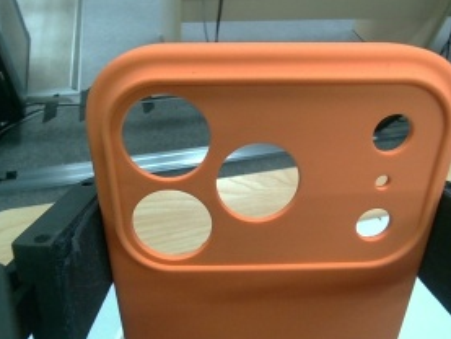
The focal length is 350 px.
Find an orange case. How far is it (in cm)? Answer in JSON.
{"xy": [275, 307], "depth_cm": 8.9}
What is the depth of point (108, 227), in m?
0.081
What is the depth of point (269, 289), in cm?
8.7
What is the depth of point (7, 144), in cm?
131.1
